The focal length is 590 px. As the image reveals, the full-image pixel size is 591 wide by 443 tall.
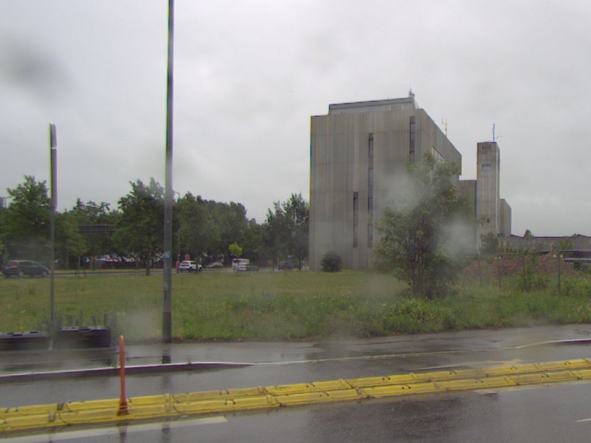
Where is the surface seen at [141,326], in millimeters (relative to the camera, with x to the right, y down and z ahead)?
(-2840, 1907, 11526)

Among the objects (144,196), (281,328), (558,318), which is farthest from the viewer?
(144,196)

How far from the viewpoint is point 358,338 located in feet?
40.0

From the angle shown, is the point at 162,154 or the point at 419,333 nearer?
the point at 162,154

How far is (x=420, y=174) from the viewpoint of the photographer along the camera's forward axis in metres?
20.5

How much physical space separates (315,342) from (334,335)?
18.2 inches

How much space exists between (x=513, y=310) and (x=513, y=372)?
754 cm

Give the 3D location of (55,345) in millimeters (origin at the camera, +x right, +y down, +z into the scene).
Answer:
(-3797, 1932, 10007)

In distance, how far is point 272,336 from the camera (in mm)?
11626

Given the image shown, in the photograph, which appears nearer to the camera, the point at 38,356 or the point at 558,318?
the point at 38,356

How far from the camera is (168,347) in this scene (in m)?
10.6

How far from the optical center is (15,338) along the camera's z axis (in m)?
9.78

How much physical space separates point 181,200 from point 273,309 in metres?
61.8

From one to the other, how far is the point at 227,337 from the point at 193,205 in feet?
217

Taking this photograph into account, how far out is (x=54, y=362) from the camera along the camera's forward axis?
9.88m

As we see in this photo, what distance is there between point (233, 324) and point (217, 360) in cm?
312

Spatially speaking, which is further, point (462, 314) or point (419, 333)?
point (462, 314)

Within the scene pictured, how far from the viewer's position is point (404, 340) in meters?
12.6

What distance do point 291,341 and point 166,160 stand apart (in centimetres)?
397

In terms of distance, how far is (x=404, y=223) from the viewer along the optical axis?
19951mm

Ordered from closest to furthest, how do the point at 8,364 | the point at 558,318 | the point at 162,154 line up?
the point at 8,364 → the point at 162,154 → the point at 558,318

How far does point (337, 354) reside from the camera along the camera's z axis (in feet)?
39.8

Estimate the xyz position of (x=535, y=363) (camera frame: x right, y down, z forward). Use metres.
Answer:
(3.46, 1.98, 8.05)
